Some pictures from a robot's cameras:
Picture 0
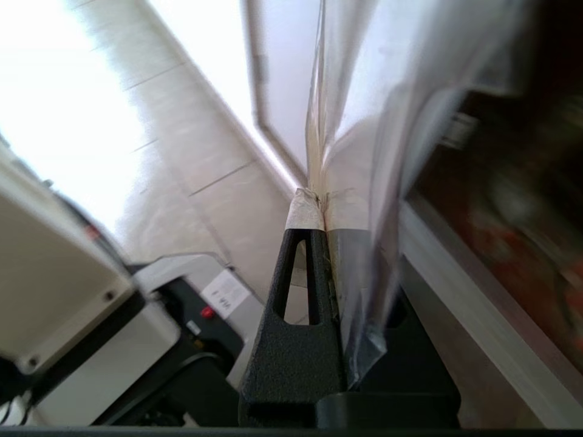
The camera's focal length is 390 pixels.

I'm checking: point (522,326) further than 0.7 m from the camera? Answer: No
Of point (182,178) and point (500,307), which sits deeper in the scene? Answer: The more distant is point (182,178).
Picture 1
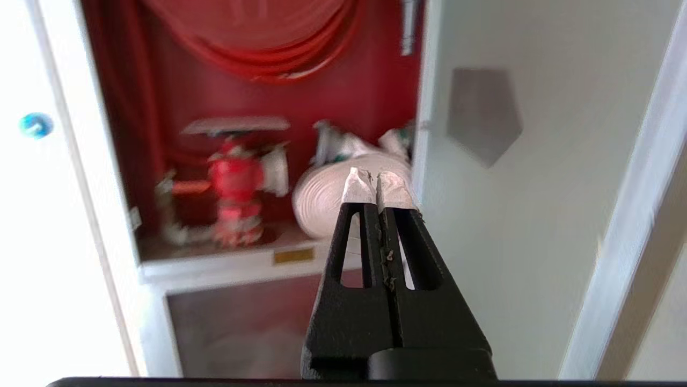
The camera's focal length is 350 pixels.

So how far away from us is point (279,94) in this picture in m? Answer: I'd say 0.779 m.
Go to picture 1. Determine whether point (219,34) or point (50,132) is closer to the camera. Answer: Point (219,34) sits closer.
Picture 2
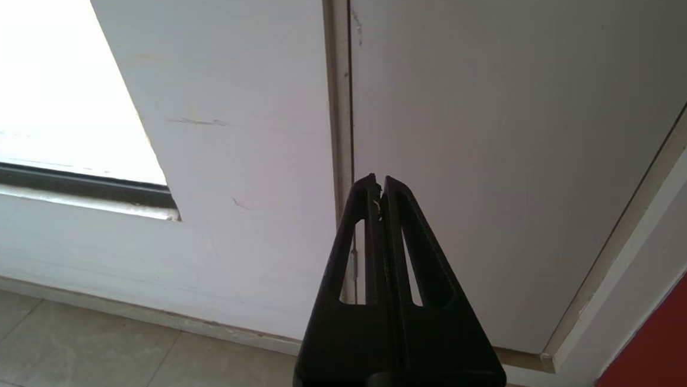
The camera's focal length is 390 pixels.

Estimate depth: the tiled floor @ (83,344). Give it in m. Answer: That's 1.274 m.
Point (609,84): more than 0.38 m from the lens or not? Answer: Yes
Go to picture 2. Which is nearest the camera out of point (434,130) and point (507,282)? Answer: The nearer one is point (434,130).
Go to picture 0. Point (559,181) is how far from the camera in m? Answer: Maybe 0.301 m.
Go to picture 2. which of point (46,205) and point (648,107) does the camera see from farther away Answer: I think point (46,205).
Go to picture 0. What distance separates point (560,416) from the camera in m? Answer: About 0.315 m.
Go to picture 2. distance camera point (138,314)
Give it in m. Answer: That's 1.294 m.
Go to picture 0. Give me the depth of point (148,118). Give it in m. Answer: 1.626 m, roughly.
